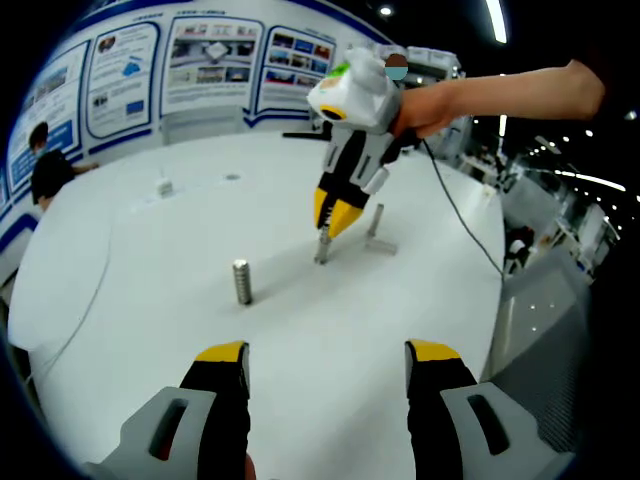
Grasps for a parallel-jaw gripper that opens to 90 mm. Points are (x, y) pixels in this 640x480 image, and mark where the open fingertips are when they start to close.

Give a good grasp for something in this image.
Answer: [[222, 282], [264, 289]]

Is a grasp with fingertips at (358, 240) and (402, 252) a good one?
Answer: Yes

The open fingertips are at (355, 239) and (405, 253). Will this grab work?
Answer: Yes

